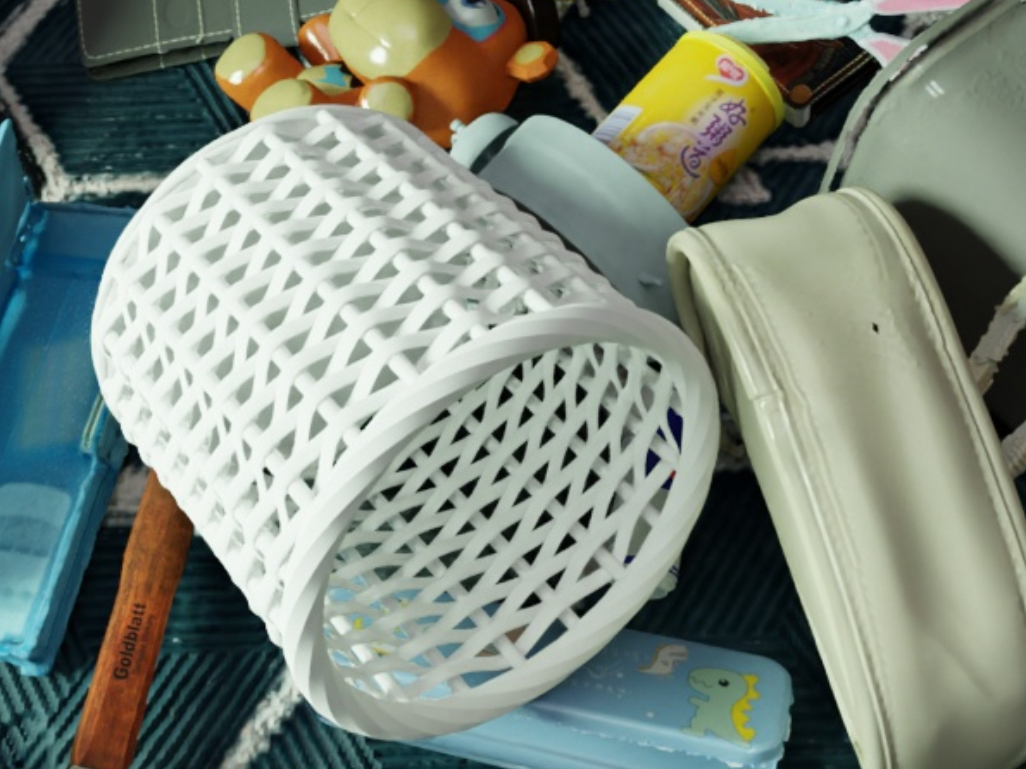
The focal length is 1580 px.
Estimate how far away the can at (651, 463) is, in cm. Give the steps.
Edges: (666, 410), (665, 597)
Real size ≈ 8.5 cm
Size in the image = sqrt((666 - 665)^2 + (597 - 410)^2) = 187 px
Depth = focal length * real size / size in the image = 1580 * 8.5 / 187 = 71.8 cm
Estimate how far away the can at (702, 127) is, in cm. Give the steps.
Edges: (756, 53), (643, 176)
Real size ≈ 8.3 cm
Size in the image = sqrt((756 - 643)^2 + (176 - 53)^2) = 167 px
Depth = focal length * real size / size in the image = 1580 * 8.3 / 167 = 78.5 cm
